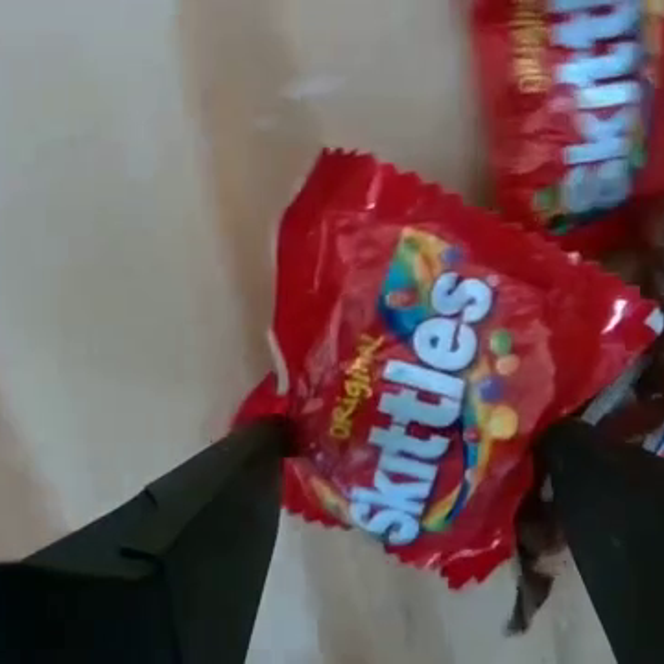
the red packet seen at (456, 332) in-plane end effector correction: Right: 0.005 meters, then up: 0.023 meters
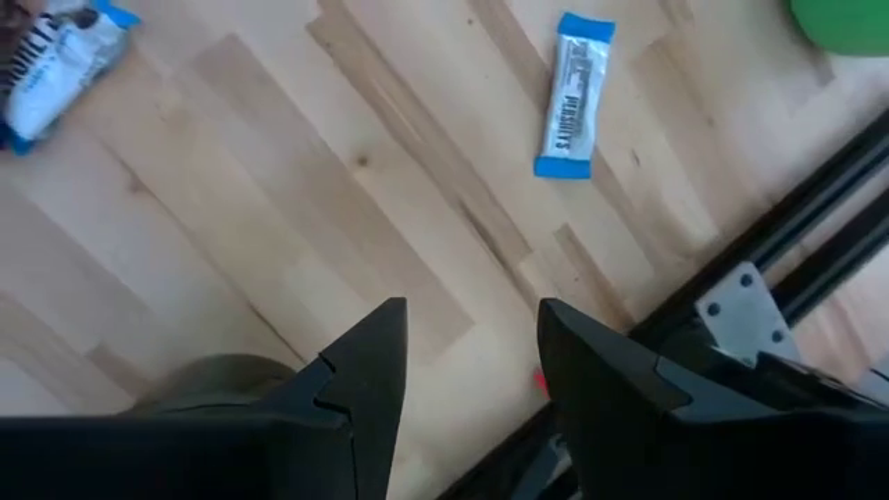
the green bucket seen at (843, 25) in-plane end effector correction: Right: 0.229 meters, then up: 0.085 meters
